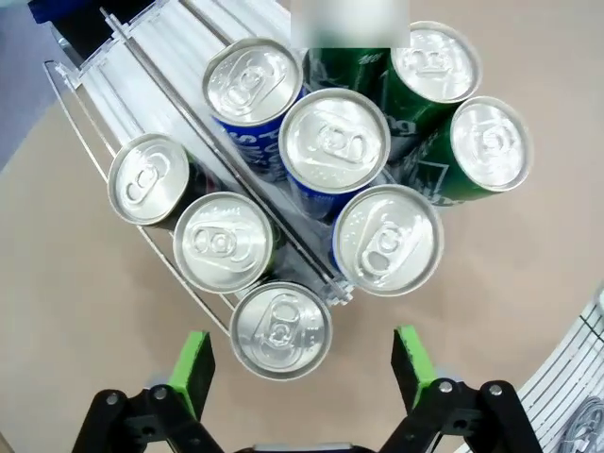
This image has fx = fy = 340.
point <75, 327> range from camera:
29.3 cm
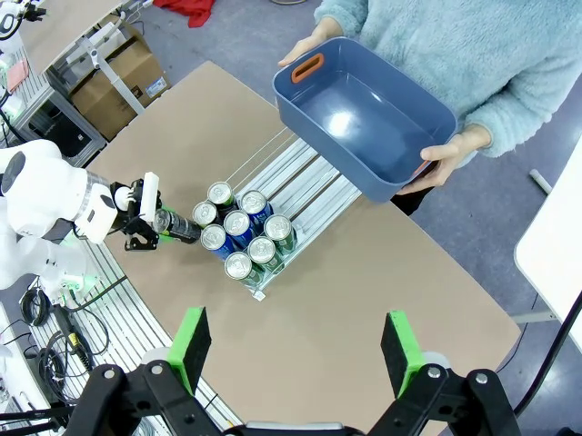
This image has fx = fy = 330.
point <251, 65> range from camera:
201.5 cm
